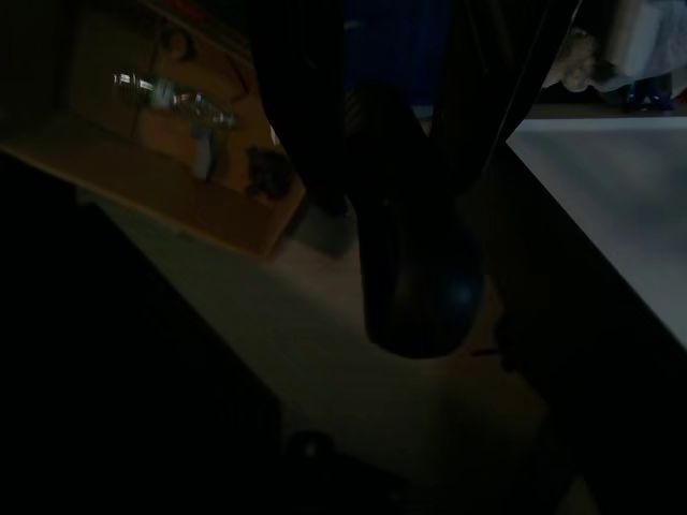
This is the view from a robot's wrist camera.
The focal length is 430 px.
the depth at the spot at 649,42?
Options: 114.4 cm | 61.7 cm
61.7 cm
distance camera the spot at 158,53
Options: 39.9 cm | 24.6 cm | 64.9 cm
64.9 cm
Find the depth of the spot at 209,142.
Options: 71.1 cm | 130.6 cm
71.1 cm
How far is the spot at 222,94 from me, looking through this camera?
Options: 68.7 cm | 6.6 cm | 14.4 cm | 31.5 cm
68.7 cm
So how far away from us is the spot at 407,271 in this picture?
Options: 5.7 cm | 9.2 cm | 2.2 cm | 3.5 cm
5.7 cm
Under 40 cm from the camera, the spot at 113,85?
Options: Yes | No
No
